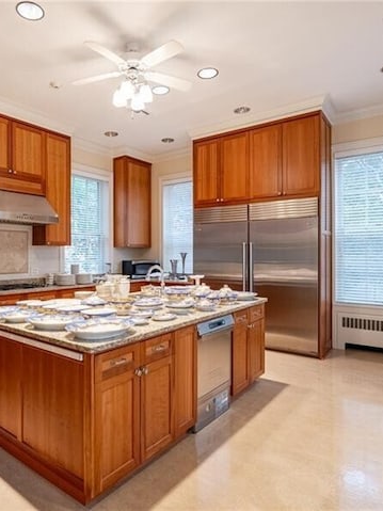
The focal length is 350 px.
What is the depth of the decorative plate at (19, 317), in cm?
236.1
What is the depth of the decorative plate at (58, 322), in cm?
211.5
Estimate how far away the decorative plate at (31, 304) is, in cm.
290.8
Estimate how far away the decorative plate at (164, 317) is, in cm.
240.4
